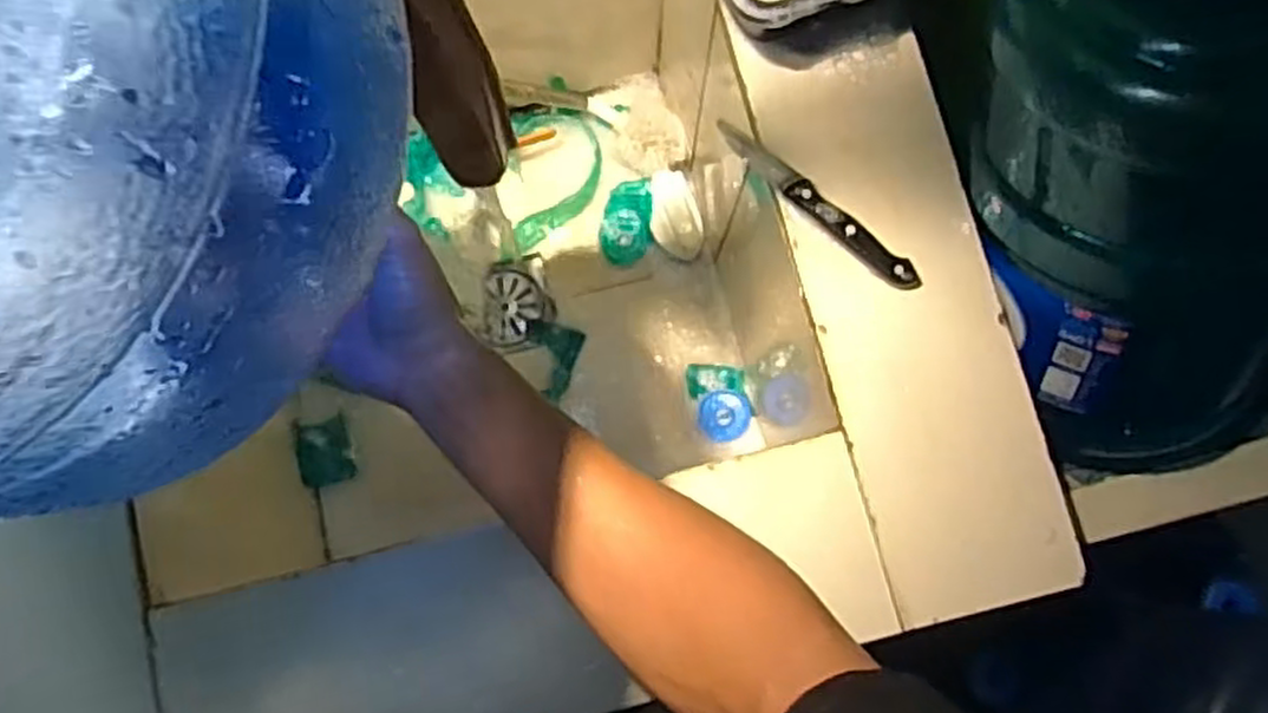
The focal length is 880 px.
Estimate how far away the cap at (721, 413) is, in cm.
97.3
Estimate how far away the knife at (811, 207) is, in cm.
63.2
